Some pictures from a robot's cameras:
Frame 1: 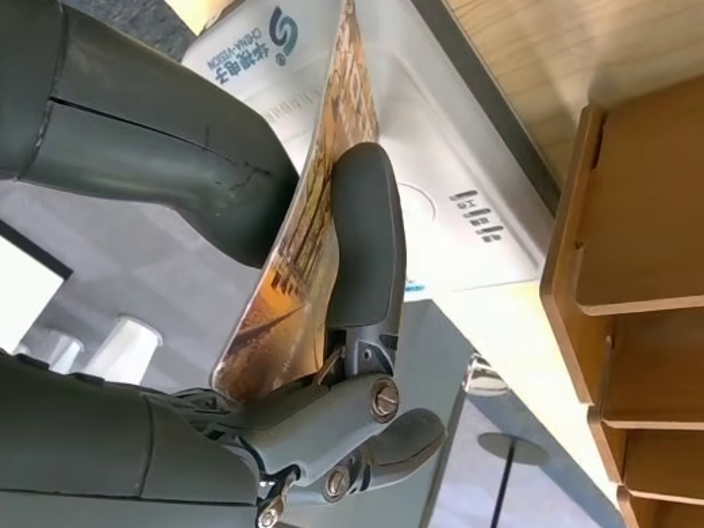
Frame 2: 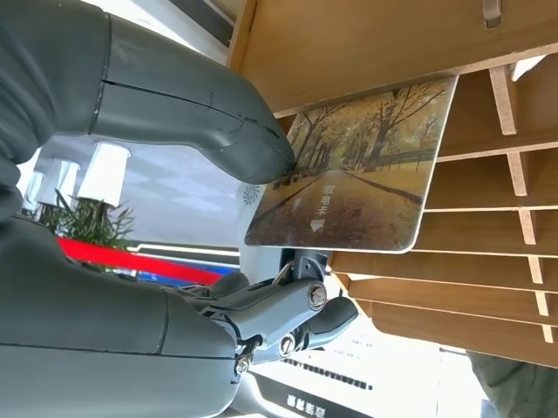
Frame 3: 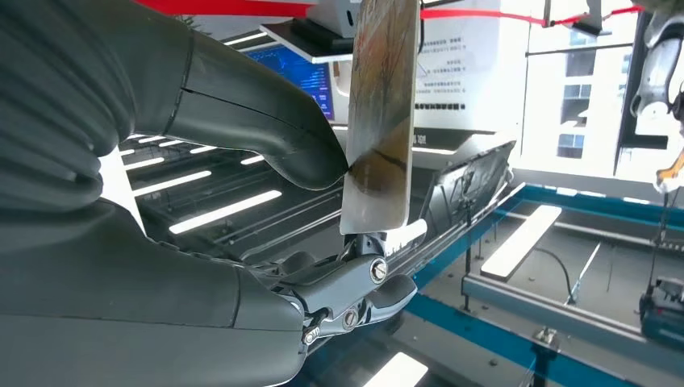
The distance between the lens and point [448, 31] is 217.5 inches.
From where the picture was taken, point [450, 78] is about 224.2 inches away.
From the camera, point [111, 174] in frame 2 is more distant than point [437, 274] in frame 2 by 104.0 inches.
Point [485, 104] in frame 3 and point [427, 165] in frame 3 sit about 57.1 inches from each other.
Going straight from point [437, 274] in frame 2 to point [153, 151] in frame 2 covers 115.1 inches.
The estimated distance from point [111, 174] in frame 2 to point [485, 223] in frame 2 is 118.3 inches.
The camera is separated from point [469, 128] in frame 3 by 224.4 inches.
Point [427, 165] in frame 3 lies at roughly 250.2 inches from the camera.
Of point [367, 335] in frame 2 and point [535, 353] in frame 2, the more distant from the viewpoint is point [367, 335] in frame 2.
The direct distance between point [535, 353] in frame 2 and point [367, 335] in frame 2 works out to 240.4 inches.
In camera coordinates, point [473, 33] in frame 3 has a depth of 207.6 inches.
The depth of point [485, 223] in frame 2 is 6.3 inches.
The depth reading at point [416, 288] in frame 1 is 8.9 inches.
